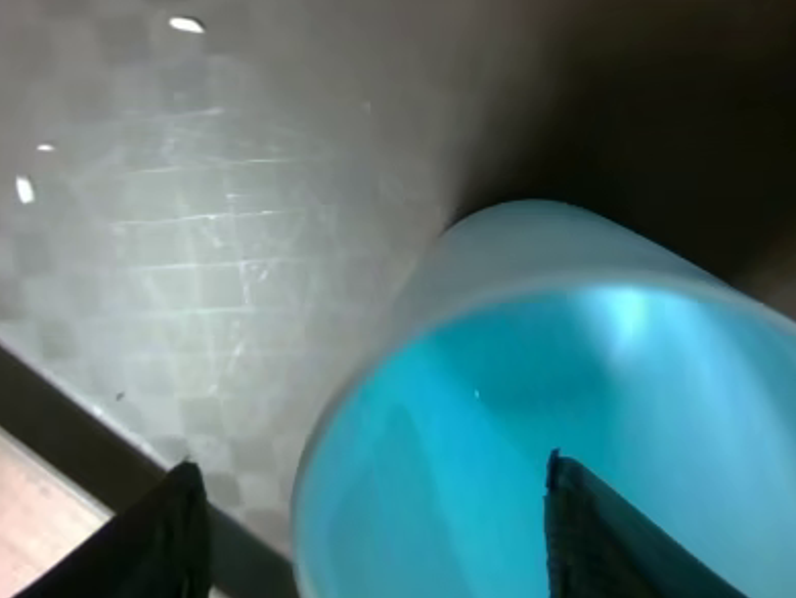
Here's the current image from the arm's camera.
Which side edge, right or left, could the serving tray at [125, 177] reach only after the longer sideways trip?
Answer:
right
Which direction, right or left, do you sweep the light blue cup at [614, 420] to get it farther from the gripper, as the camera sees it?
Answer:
right
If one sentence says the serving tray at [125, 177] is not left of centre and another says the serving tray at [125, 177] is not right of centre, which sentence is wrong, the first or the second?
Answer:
the first
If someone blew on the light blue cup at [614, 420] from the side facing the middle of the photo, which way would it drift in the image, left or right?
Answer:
right
